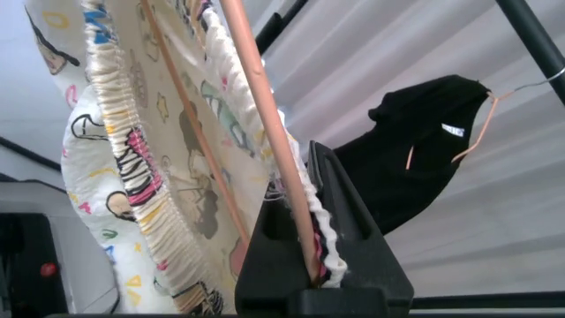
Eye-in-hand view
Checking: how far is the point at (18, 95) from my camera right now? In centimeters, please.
Estimated at 96.7 cm.
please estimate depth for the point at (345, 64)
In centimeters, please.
Around 126.4 cm.
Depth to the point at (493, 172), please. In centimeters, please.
It's 90.7 cm away.
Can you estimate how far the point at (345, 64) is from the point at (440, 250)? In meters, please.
I get 0.851 m.
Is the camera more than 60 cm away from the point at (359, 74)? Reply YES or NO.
YES
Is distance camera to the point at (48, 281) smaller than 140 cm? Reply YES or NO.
YES
